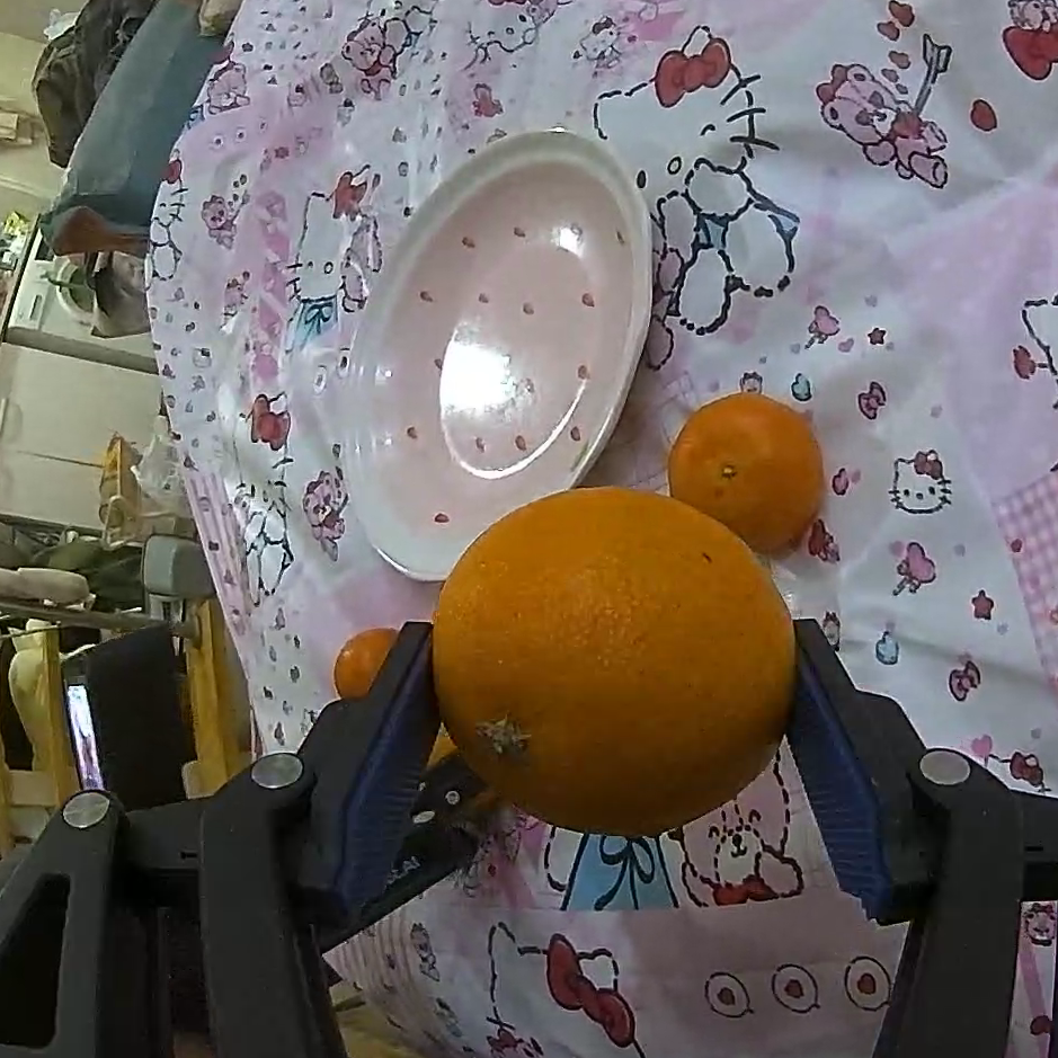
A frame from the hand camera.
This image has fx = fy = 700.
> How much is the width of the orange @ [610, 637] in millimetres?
About 54 mm
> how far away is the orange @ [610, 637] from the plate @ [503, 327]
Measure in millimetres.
About 244 mm
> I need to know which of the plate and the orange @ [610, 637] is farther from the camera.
The plate
